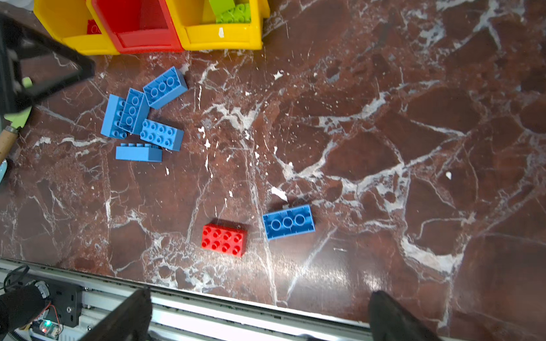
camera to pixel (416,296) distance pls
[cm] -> 28.0 cm
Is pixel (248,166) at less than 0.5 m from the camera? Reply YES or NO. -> YES
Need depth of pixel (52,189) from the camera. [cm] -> 40.9 cm
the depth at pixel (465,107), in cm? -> 27.6 cm
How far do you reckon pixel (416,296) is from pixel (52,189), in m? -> 0.635 m
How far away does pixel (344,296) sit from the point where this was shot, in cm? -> 29.6 cm
